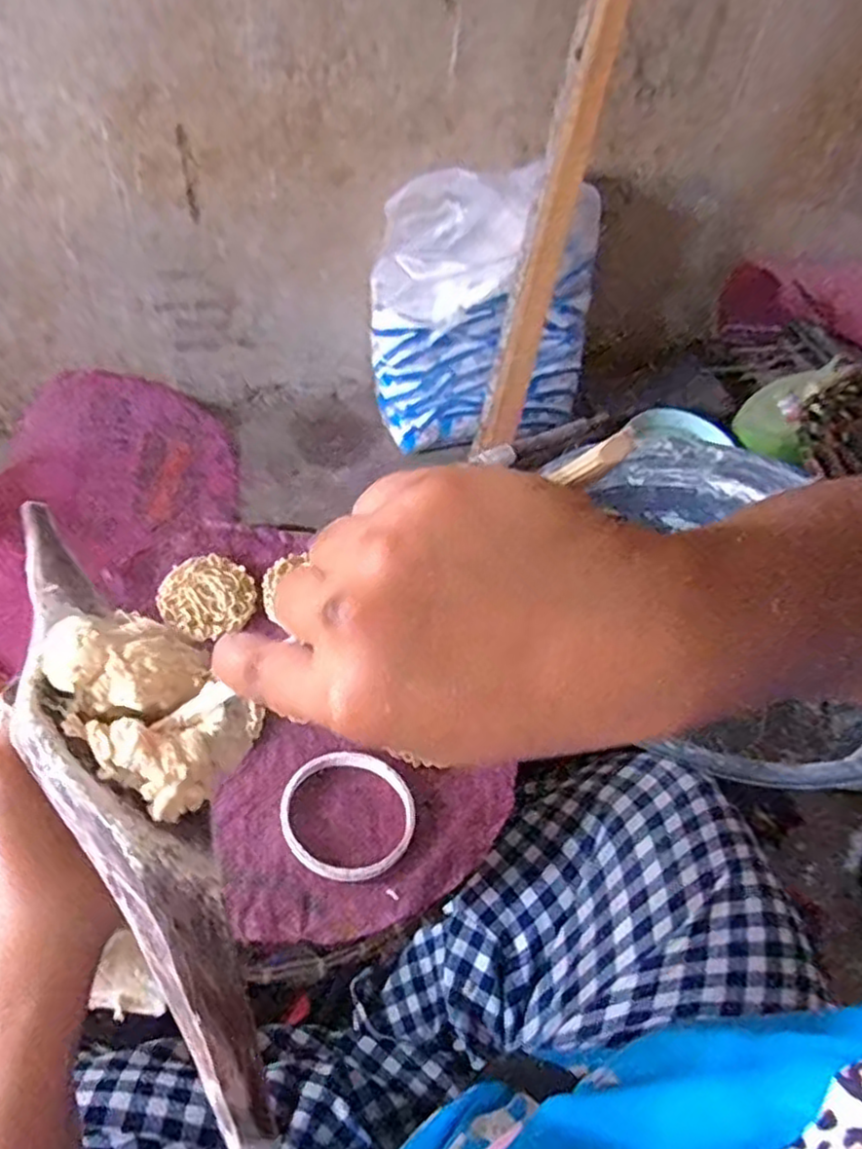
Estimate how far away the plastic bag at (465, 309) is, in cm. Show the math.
Opposite edges: (467, 169), (467, 447)
Real span: about 35.7 cm
Span in pixels = 447 - 169 = 278 px
Focal length: about 710 px
Distance from the camera = focal length * real span / span in pixels = 710 * 35.7 / 278 = 91.2 cm
